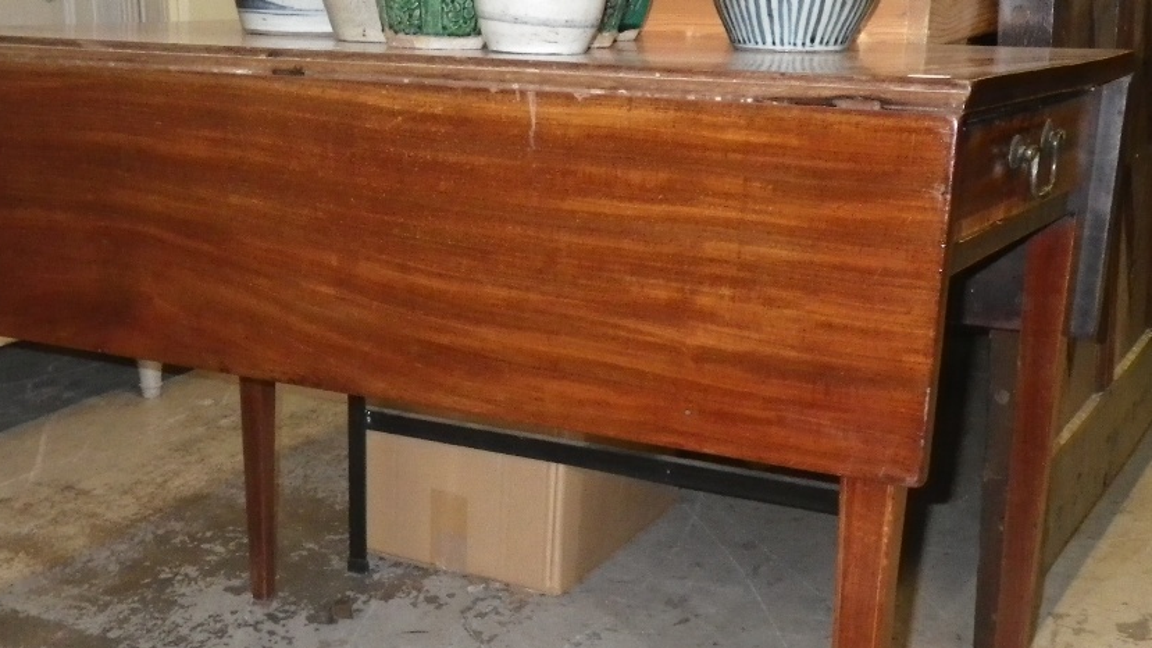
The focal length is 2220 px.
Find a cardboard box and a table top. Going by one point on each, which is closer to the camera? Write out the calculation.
Cardboard box: at (499, 512), depth ≈ 281.3 cm
Table top: at (525, 70), depth ≈ 166.5 cm
Comparison: 166.5 < 281.3
Closer: table top
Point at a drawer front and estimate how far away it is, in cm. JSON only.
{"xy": [1017, 163], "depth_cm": 170.7}
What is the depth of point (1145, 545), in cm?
297.3
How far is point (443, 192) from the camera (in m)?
1.73
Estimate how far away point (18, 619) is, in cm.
270.5
